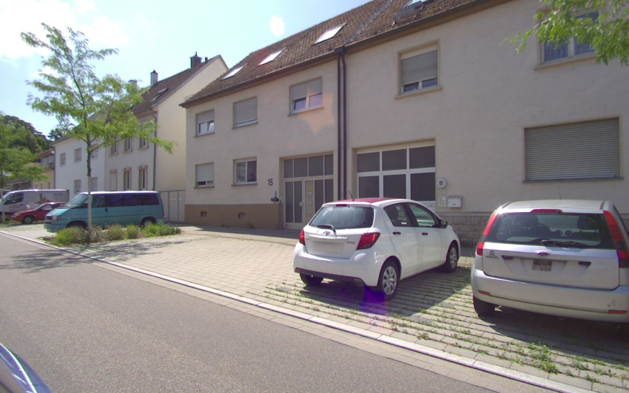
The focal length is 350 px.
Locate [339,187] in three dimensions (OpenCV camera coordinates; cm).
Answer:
(98, -33, 1366)

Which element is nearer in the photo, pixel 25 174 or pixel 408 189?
pixel 408 189

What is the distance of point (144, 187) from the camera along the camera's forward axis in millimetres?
24554

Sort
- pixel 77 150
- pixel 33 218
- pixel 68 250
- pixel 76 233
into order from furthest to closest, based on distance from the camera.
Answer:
pixel 77 150
pixel 33 218
pixel 76 233
pixel 68 250

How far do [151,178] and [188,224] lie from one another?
5570 millimetres

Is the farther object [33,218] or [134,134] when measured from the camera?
[33,218]

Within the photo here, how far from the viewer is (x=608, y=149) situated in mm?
8956

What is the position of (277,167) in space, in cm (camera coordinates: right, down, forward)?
(-167, -126, 1592)

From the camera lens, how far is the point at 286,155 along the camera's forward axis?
1555 cm

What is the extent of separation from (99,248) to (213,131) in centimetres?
926

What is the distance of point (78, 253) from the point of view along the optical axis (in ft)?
34.7

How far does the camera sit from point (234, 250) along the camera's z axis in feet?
34.3

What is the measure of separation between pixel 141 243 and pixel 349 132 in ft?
28.3

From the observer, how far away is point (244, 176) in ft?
58.7

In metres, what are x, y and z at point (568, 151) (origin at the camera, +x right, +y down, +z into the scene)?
(6.65, -1.15, 9.52)

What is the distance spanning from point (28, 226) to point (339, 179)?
834 inches

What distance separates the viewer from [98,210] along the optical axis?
14.7 m

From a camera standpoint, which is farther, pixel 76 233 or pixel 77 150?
pixel 77 150

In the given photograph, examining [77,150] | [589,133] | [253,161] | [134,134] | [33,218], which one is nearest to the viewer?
[589,133]

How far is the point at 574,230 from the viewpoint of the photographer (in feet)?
12.8

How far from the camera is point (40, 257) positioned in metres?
9.88

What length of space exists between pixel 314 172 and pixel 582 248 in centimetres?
1159

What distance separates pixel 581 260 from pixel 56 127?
14833 millimetres
